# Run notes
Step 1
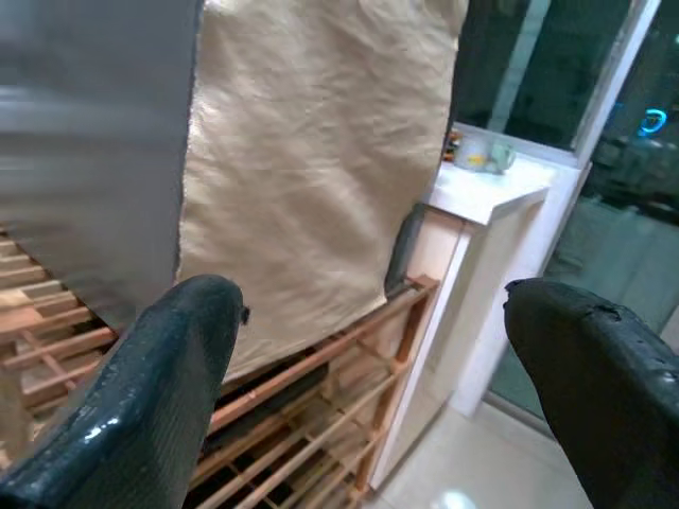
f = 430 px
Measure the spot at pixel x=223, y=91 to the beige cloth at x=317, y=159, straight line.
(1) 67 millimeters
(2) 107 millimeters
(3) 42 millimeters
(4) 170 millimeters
2

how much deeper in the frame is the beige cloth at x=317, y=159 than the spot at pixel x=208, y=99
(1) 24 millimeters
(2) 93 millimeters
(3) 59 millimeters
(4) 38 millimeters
2

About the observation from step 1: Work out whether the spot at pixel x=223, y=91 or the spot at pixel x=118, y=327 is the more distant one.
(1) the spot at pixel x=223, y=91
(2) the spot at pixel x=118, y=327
2

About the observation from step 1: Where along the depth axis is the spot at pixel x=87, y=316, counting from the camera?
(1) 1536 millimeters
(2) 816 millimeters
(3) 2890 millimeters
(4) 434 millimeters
4

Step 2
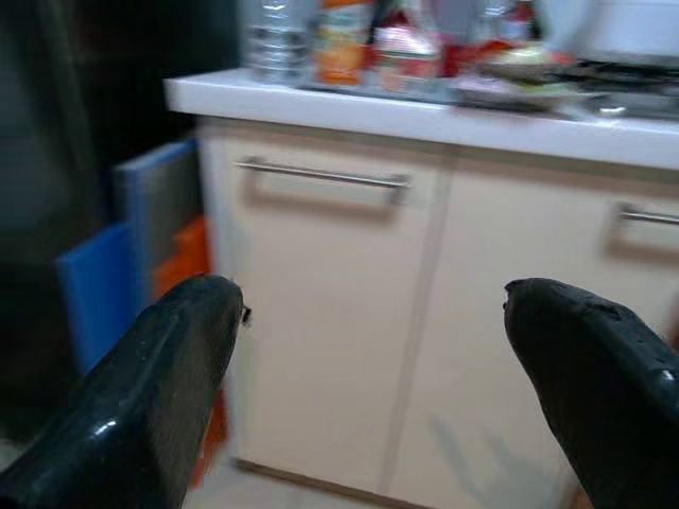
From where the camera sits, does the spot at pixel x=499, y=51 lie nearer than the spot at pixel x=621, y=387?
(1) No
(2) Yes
1

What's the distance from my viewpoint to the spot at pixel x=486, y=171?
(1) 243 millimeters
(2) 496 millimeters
2

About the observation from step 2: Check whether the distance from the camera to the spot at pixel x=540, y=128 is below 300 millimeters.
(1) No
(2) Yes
1

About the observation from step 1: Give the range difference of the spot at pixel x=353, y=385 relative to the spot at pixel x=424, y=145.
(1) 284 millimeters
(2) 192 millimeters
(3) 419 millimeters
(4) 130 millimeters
1

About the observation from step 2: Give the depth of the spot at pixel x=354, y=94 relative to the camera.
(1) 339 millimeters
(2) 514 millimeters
2

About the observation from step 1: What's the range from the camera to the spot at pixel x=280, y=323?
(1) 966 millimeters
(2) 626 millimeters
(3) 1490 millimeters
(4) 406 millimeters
4

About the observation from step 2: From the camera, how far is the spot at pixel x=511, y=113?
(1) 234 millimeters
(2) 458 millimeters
2

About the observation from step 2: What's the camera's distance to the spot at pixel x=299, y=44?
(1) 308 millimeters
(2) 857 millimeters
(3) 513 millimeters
3

